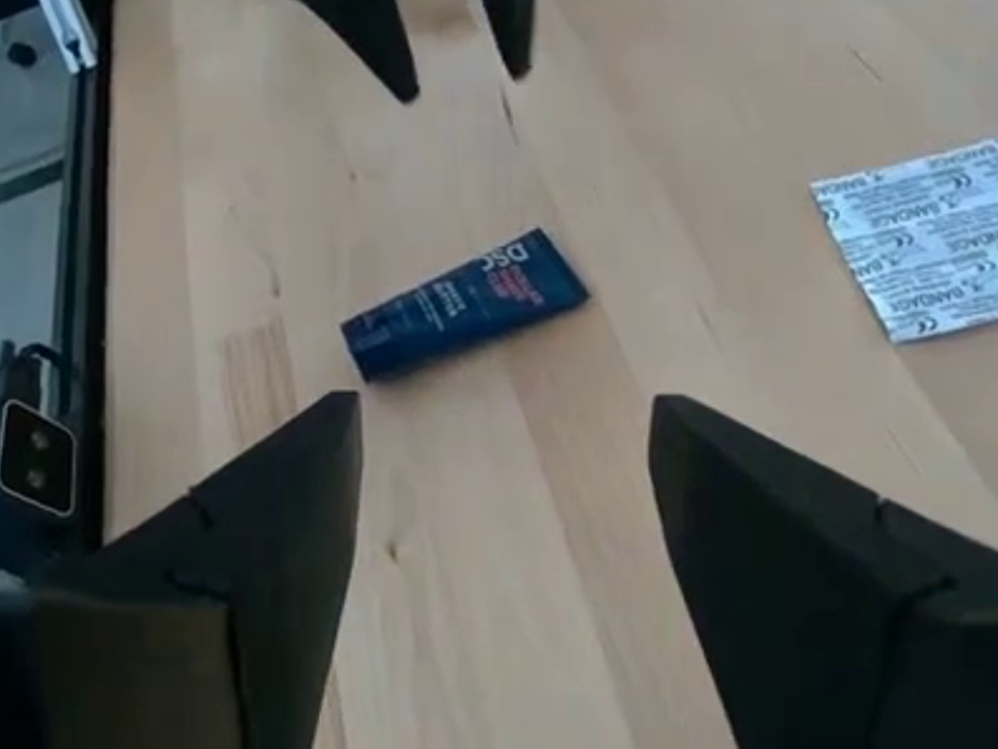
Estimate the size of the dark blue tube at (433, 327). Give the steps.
Real size ~ 10.0 cm
Endpoints: (359, 364), (564, 263)
Size in the image = sqrt((564 - 359)**2 + (364 - 263)**2) = 229 px
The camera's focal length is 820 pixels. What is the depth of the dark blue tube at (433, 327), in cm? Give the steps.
Distance from the camera = focal length * real size / size in the image = 820 * 10.0 / 229 = 35.8 cm
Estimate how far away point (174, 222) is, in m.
0.45
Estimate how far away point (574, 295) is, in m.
0.35
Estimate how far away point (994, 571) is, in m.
0.06
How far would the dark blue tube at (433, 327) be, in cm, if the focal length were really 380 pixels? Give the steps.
Distance from the camera = focal length * real size / size in the image = 380 * 10.0 / 229 = 16.6 cm
